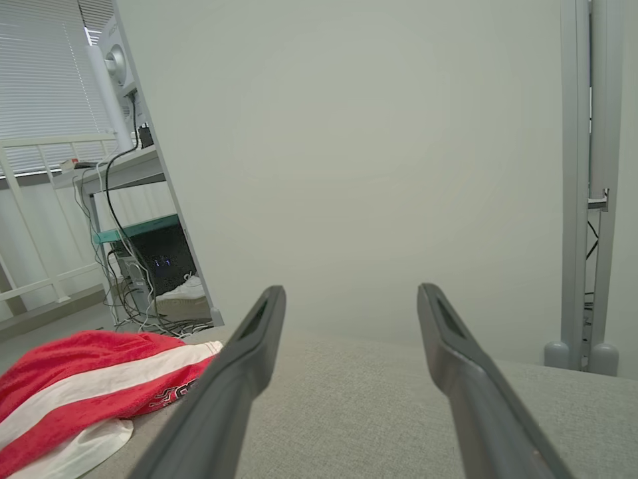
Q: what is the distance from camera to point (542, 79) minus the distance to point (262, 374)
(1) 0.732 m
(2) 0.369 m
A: 2
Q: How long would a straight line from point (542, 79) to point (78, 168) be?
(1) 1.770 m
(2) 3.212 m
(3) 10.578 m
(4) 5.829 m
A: 1
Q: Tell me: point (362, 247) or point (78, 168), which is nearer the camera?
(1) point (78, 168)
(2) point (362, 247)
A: 2
